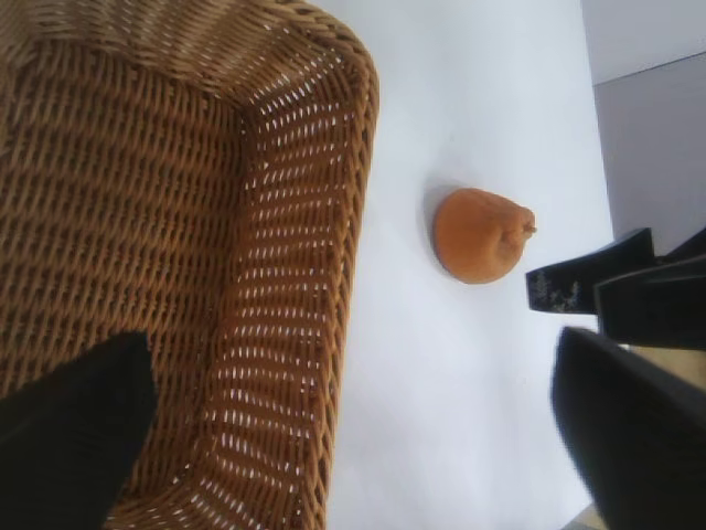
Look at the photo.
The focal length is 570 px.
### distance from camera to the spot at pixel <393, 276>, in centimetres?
45.5

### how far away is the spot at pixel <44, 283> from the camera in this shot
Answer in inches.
10.6

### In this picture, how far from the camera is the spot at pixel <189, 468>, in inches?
12.1

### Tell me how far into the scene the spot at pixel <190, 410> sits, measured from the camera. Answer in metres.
0.311

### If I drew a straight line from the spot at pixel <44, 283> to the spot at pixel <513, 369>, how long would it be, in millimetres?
427

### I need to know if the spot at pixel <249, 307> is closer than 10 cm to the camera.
no

